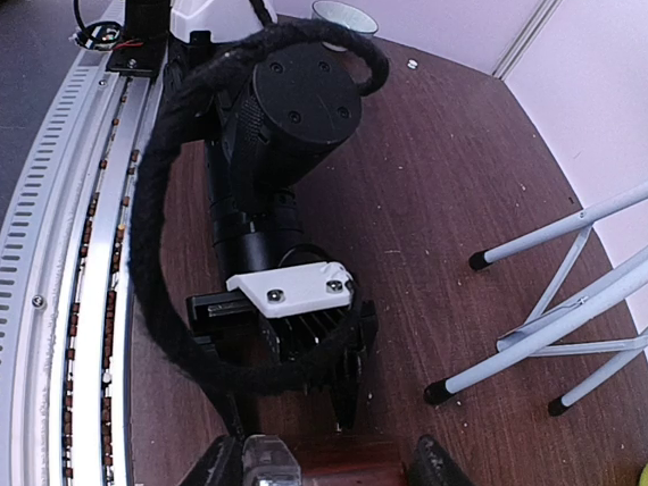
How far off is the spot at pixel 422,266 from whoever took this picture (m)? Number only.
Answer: 0.39
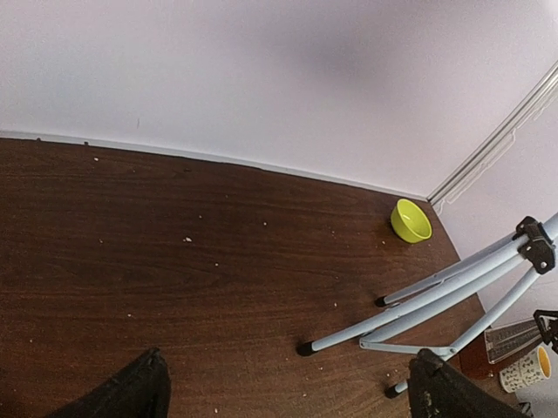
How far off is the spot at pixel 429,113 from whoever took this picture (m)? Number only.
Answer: 0.60
